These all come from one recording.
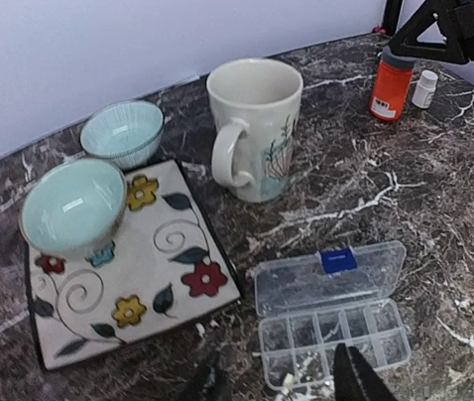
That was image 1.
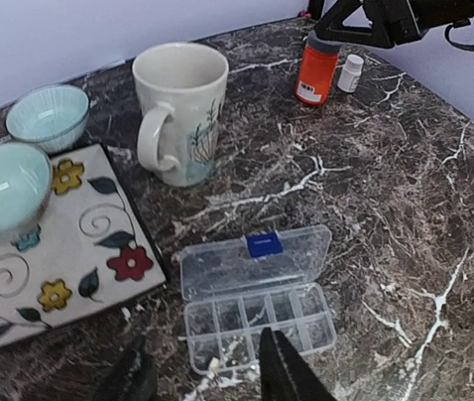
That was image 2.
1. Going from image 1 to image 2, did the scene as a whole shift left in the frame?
Yes
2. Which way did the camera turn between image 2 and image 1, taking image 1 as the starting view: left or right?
Right
